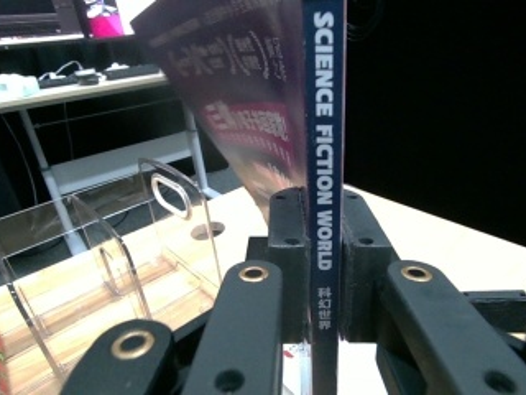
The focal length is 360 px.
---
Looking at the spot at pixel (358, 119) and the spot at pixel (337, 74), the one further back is the spot at pixel (358, 119).
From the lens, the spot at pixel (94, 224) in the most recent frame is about 354 mm away.
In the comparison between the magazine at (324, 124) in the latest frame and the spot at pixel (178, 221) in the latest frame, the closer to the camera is the magazine at (324, 124) in the latest frame.
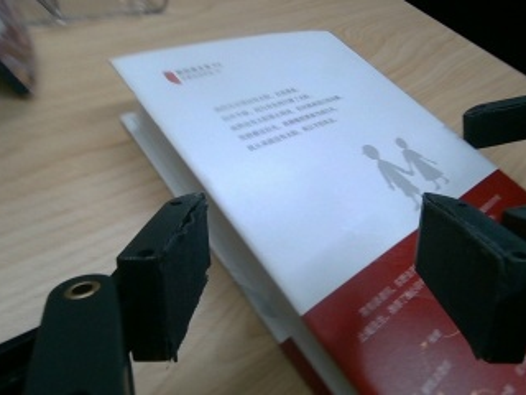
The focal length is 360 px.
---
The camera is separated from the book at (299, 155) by 154 mm.
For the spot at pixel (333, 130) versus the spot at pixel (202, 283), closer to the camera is the spot at pixel (202, 283).
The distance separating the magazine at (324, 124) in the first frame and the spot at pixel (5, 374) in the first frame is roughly 403 mm.
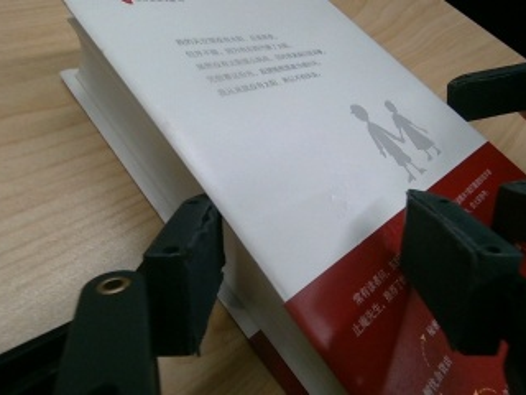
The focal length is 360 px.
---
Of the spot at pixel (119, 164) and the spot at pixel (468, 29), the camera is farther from the spot at pixel (468, 29).
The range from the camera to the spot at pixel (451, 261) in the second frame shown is 77 mm.
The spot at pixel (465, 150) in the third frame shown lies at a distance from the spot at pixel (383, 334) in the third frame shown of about 109 mm.
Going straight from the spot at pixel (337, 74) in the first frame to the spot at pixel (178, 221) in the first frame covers 354 mm.
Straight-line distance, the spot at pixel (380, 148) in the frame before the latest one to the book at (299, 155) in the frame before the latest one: 43 mm.
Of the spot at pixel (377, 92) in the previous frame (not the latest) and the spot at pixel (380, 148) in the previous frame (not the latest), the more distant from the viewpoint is the spot at pixel (377, 92) in the previous frame (not the latest).
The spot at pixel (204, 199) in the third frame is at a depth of 90 mm.
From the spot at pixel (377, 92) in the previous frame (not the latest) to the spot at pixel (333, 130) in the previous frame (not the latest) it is 51 mm.
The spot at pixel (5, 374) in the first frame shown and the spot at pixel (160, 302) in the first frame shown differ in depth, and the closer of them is the spot at pixel (5, 374) in the first frame shown.
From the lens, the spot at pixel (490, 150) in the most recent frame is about 161 mm away.
